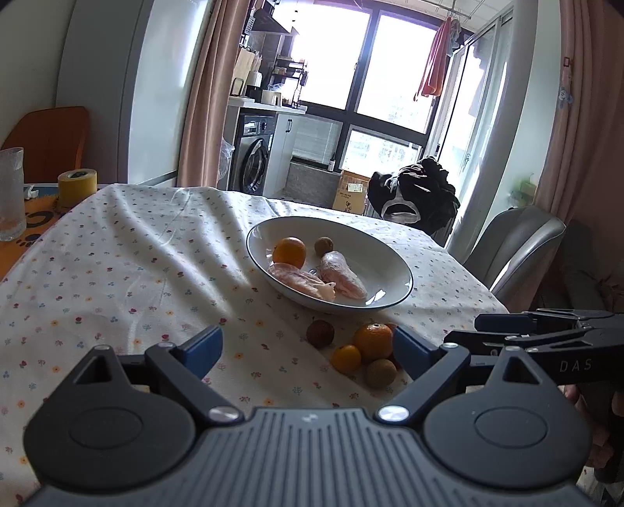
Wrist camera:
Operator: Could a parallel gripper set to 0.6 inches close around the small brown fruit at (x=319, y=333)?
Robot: No.
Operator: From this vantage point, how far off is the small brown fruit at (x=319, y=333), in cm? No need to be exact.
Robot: 26 centimeters.
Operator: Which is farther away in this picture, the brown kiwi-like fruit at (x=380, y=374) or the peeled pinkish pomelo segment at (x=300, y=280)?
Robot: The peeled pinkish pomelo segment.
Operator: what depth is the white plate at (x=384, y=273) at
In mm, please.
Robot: 381 millimeters.
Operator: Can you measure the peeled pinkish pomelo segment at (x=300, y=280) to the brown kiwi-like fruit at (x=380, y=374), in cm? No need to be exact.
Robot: 12 centimeters.
